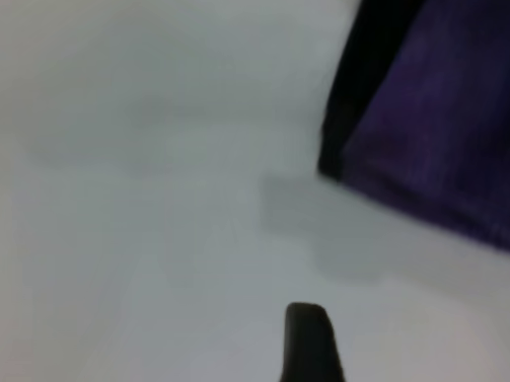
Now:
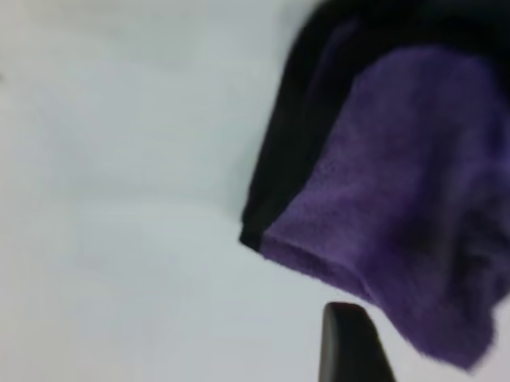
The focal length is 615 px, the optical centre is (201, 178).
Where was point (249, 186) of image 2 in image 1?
[326, 106]
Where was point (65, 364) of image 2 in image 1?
[81, 355]
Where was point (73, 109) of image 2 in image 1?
[150, 18]
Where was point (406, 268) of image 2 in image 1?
[501, 179]
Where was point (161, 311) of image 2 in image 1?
[207, 275]
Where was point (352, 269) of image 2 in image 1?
[439, 190]
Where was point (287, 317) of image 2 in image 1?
[352, 279]
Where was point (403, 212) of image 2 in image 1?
[500, 107]
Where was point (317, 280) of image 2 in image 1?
[391, 225]
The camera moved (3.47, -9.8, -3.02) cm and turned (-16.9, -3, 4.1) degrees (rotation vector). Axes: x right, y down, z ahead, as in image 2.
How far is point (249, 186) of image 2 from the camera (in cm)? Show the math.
Same point in image 1: (326, 106)
Lens distortion: small
Without the rotation = (326, 106) rotated by (16.9, 3, -4.1) degrees = (360, -104)
Disparity in y = -104 - 186 = -290 px
Pixels from centre = -104 - 178 = -282 px
Depth = (focal length · move down - pixels from centre · move ahead) / disparity = (615 · (-9.8) - (-282) · (-3.02)) / (-290) = (-6027 - 851.64) / (-290) = -6878.64 / (-290) = 23.7 cm
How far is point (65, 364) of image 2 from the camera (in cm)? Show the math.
Same point in image 1: (81, 355)
Lens distortion: small
Without the rotation = (81, 355) rotated by (16.9, 3, -4.1) degrees = (124, 175)
Disparity in y = 175 - 364 = -189 px
Pixels from centre = 175 - 178 = -3 px
Depth = (focal length · move down - pixels from centre · move ahead) / disparity = (615 · (-9.8) - (-3) · (-3.02)) / (-189) = (-6027 - 9.06) / (-189) = -6036.06 / (-189) = 31.9 cm
